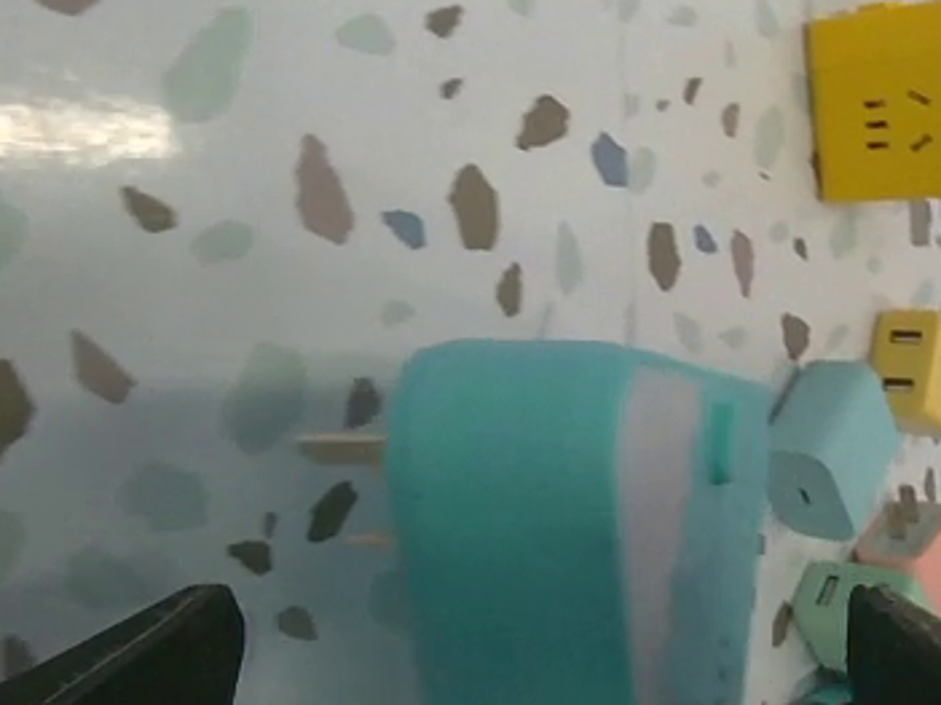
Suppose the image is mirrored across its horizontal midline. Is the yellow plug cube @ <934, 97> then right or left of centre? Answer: right
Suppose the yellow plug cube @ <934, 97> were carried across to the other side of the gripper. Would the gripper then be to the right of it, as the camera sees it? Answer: yes
